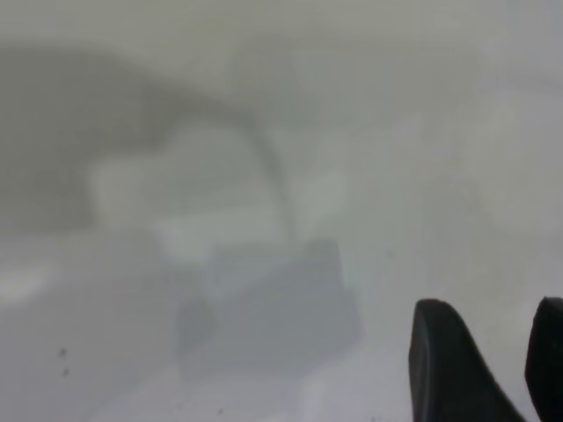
**Question:** Estimate the distance from the camera to pixel (x=63, y=141). A rough figure will do.
**Answer:** ~0.14 m

**Question:** Check if pixel (x=19, y=335) is closer to camera than pixel (x=532, y=271).
**Answer:** yes

**Question:** Pixel (x=32, y=288) is it farther from camera than pixel (x=535, y=14)?
**Answer:** no

**Question:** How far away from the viewer does pixel (x=134, y=180) sit? A rough figure will do.
**Answer:** ~0.15 m

**Question:** How far from the camera would you say pixel (x=37, y=381) is? A rough figure will do.
**Answer:** ~0.14 m

**Question:** Calculate the distance from pixel (x=535, y=14) to pixel (x=134, y=180). A rough figure will do.
**Answer:** ~0.17 m

